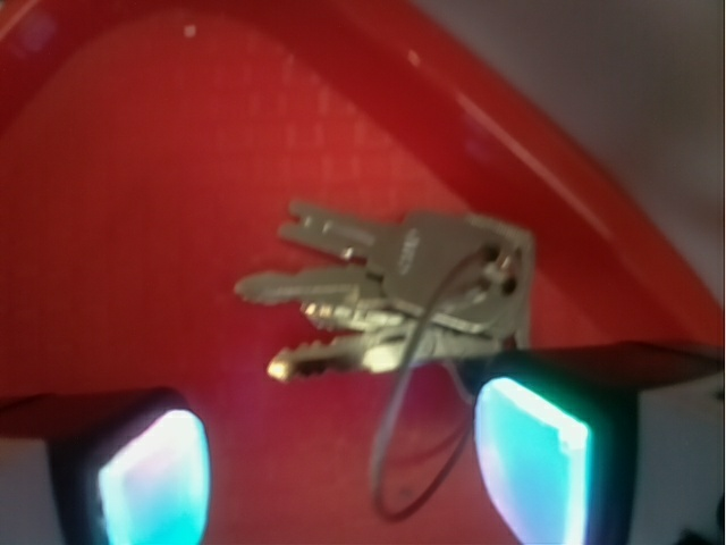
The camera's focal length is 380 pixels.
From where the picture was taken, the surface at (560, 153) is about 7.8 cm away.
Looking through the camera, the silver keys @ (398, 285) are about 8.2 cm away.
Looking through the camera, the surface at (133, 284) is about 8.3 cm away.
The camera's distance to the surface at (705, 328) comes out to 7.7 cm.
In this image, the depth of the surface at (363, 28) is roughly 7.8 cm.
The depth at the surface at (356, 505) is 8.2 cm.
In camera coordinates, the surface at (520, 334) has a depth of 8.4 cm.
